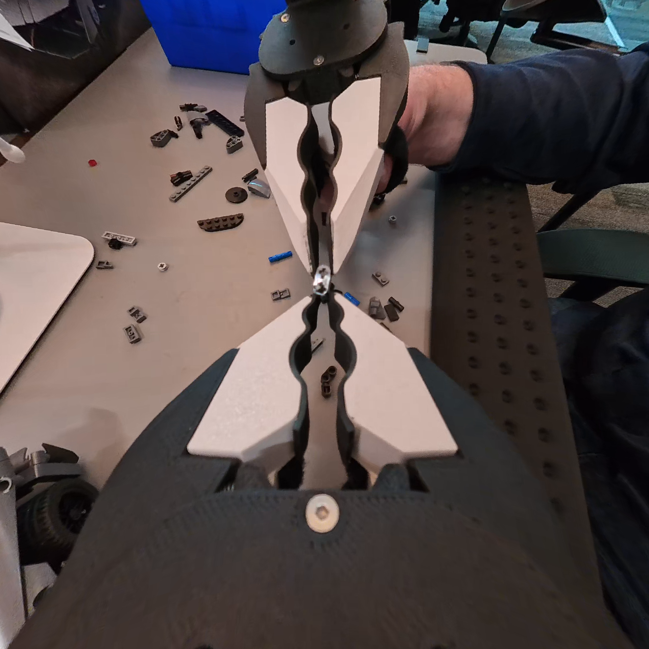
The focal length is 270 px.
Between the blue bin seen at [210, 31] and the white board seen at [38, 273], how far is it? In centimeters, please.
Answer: approx 38.9 cm
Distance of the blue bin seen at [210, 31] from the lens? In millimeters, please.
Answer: Close to 372 mm.
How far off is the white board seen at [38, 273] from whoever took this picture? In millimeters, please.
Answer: About 251 mm from the camera.
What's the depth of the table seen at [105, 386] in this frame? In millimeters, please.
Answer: 214 mm.
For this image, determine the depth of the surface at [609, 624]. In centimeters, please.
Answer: I'd estimate 4.0 cm.
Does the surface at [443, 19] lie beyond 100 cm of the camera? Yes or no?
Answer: Yes
